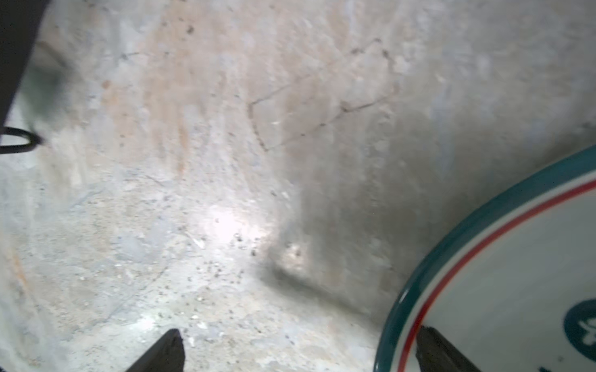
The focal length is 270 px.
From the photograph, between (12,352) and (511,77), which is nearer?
(511,77)

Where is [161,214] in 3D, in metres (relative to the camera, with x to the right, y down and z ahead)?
(-0.067, 0.013, 0.134)

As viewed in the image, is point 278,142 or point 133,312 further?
point 133,312

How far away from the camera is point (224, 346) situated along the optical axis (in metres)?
0.134

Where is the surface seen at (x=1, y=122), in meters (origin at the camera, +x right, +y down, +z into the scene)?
(-0.129, -0.026, 0.118)

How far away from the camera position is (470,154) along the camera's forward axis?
0.288ft

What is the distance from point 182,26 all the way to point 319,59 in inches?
2.40

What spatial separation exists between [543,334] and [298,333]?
8.5 centimetres

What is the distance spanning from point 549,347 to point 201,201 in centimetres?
13.5

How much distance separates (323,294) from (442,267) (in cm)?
4.6

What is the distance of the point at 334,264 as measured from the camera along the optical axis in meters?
0.108

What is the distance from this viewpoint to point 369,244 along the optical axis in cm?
10.3

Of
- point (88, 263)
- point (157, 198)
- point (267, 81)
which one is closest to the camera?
point (267, 81)

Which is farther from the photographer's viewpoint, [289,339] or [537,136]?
[289,339]

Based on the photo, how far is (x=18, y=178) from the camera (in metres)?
0.167

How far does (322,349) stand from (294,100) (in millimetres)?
98

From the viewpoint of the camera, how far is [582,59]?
2.97 inches

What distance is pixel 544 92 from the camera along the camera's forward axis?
0.260 ft

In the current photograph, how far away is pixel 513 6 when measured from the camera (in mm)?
79

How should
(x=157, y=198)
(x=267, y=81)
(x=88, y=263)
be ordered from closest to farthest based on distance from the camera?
(x=267, y=81)
(x=157, y=198)
(x=88, y=263)

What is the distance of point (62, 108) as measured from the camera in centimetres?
14.4

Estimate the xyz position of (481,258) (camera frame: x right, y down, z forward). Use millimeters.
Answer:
(58, 22, 86)
